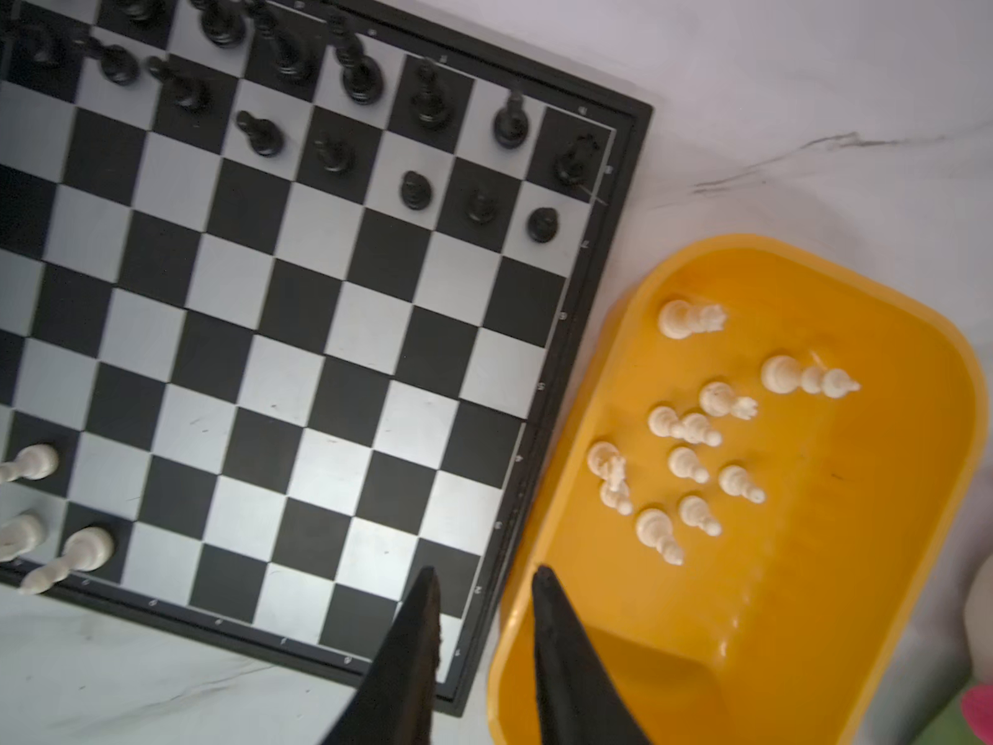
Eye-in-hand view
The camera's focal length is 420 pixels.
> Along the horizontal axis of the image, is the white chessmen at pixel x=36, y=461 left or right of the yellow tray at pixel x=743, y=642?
left
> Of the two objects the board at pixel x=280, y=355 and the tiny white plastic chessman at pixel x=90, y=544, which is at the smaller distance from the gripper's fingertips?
the board
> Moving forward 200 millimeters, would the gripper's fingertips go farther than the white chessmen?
yep
